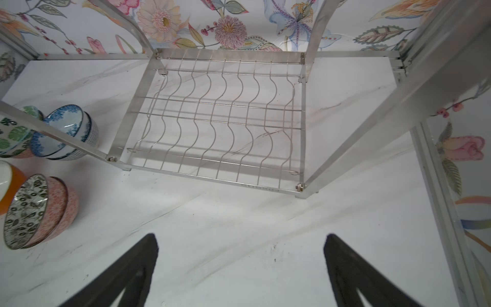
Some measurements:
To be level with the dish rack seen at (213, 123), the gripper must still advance 317 millimetres.
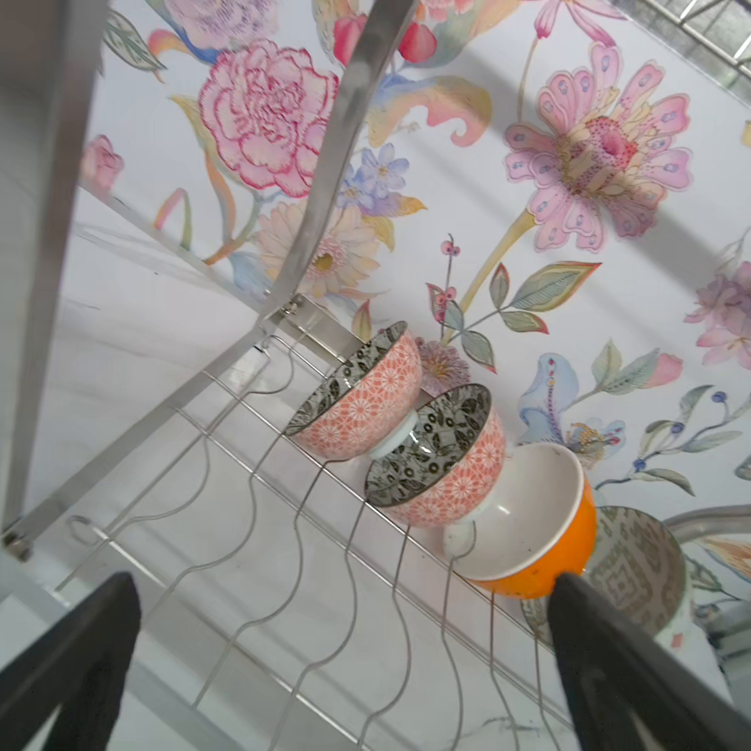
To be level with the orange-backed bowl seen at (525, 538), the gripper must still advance 138 millimetres.
